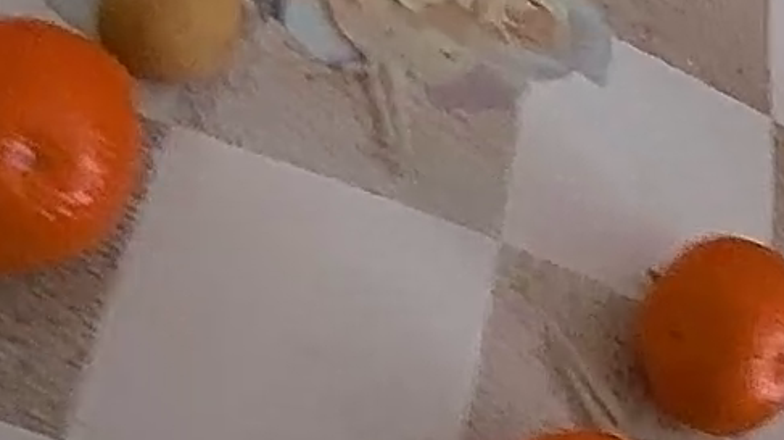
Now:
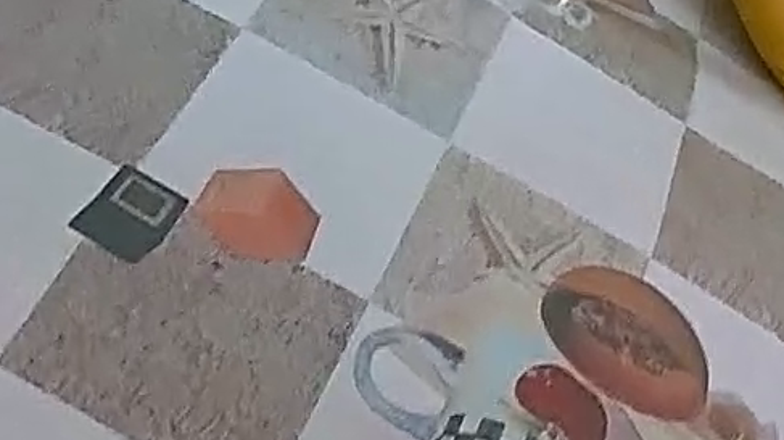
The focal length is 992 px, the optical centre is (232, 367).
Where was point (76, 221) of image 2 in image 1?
out of view
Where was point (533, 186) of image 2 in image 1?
out of view
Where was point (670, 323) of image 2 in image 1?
out of view
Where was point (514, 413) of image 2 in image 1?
out of view
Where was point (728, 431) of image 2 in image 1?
out of view
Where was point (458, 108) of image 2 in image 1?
out of view
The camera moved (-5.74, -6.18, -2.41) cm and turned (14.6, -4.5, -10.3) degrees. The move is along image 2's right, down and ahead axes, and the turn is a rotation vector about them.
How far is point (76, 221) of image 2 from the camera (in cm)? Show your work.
In image 1: out of view, so can't triangulate
Estimated depth ~ 23.4 cm
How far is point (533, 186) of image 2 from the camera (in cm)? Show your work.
In image 1: out of view, so can't triangulate
Estimated depth ~ 26.6 cm
